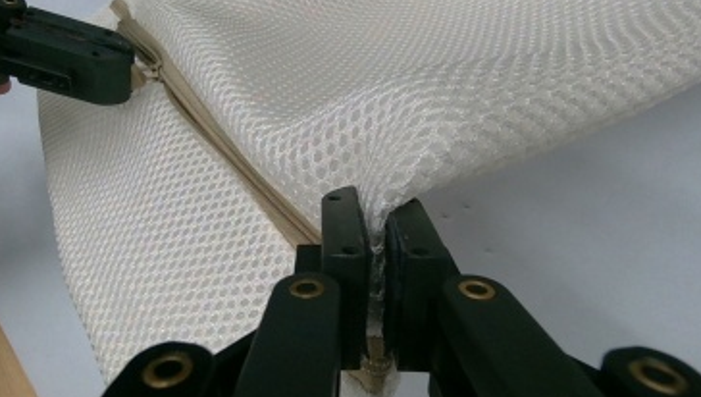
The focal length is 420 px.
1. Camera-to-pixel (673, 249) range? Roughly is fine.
0.16 m
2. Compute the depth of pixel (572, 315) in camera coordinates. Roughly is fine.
0.16 m
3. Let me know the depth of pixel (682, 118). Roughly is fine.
0.18 m
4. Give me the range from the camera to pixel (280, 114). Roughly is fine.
0.14 m
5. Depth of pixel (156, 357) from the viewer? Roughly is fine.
0.05 m
